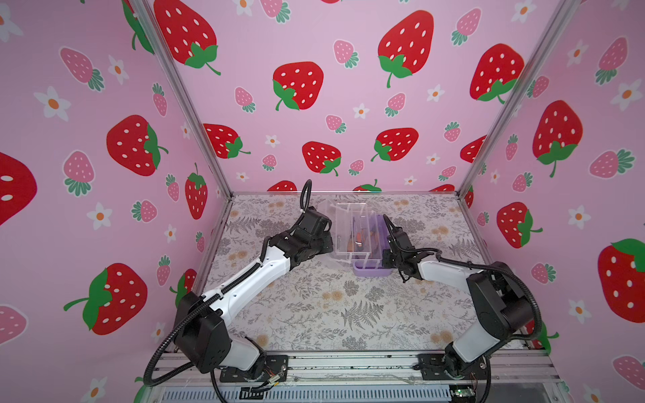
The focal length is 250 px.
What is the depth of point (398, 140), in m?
1.052
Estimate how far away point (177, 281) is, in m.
0.883
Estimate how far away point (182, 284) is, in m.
0.914
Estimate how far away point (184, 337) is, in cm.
44.2
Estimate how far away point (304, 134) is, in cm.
103.7
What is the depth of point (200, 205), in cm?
103.7
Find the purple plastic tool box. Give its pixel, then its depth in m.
(369, 228), 0.912 m
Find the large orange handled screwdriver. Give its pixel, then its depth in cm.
(359, 247), 91.2 cm
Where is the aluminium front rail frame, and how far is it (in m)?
(346, 372), 0.752 m
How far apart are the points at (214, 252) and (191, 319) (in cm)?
69.6
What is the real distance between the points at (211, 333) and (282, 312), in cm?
49.4
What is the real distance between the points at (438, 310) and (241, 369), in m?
0.657
